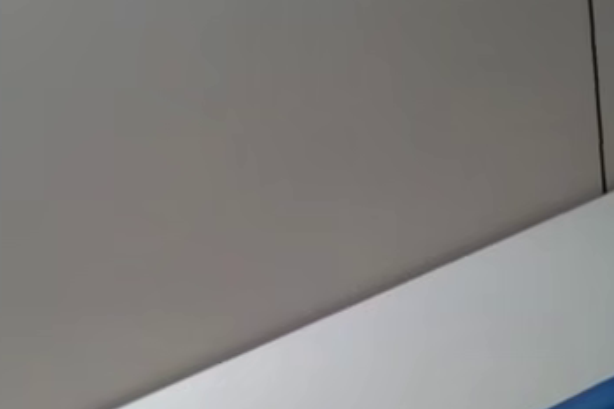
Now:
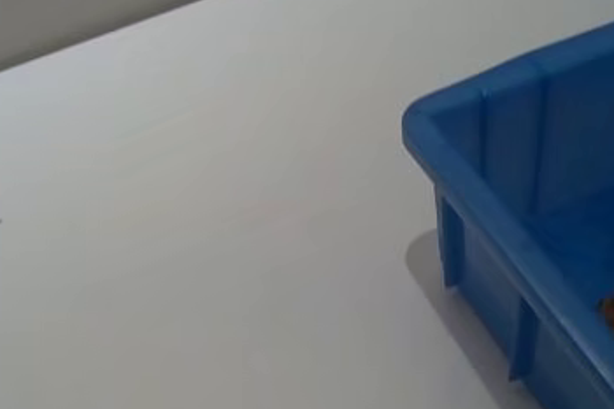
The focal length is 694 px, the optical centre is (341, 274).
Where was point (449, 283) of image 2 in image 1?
out of view
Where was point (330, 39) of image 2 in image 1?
[350, 384]
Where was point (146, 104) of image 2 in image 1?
out of view
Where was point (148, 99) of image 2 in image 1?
out of view
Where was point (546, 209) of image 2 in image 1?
out of view
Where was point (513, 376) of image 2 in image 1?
out of view
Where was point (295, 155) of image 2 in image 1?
out of view
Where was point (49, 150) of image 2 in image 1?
out of view
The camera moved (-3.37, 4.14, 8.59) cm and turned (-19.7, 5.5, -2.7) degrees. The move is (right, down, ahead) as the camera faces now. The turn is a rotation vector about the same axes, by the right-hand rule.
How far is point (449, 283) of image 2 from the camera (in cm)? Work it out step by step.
In image 1: out of view, so can't triangulate
Estimated depth ≈ 25.1 cm
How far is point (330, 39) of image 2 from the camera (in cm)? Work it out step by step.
In image 1: (350, 384)
Lens distortion: small
Corrected for the turn = (350, 384) rotated by (19.7, -5.5, 2.7) degrees = (283, 142)
Shift in y = 142 - 39 = 103 px
Pixels from centre = 142 - 274 = -132 px
Depth = (focal length * move down - pixels from centre * move ahead) / shift = (694 * 4.14 - (-132) * 8.59) / 103 = (2873.16 - (-1133.88)) / 103 = 4007.04 / 103 = 38.9 cm
